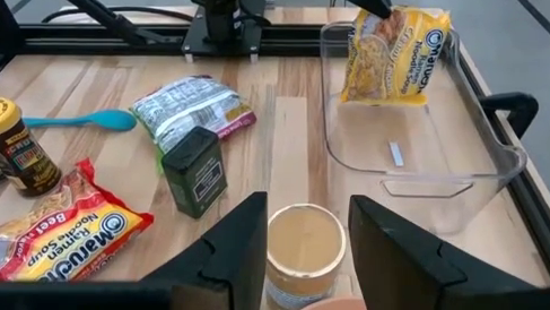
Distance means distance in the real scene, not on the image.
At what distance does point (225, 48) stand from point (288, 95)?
0.14 m

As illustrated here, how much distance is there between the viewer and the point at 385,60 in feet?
1.49

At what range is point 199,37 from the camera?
610 mm

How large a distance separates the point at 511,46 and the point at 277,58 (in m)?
2.22

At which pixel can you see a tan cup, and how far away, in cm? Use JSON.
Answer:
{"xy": [303, 243], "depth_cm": 25.5}

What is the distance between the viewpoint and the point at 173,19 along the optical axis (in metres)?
0.70

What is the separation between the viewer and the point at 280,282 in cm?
24.9

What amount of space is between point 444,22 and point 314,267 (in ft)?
1.10

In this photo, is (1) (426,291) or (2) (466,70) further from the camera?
(2) (466,70)

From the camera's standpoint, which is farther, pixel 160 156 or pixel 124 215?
pixel 160 156

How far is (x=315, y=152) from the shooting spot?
1.514 feet

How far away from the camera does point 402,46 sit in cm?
43.9

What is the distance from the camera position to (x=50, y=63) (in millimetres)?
607

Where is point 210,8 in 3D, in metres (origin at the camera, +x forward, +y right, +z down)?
(0.553, -0.098, -0.224)

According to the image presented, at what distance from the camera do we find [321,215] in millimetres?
268

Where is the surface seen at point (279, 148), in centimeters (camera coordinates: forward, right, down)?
(46.7, 0.6, -0.8)

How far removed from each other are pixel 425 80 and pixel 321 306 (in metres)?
0.33

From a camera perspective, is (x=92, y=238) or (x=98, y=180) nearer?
(x=92, y=238)
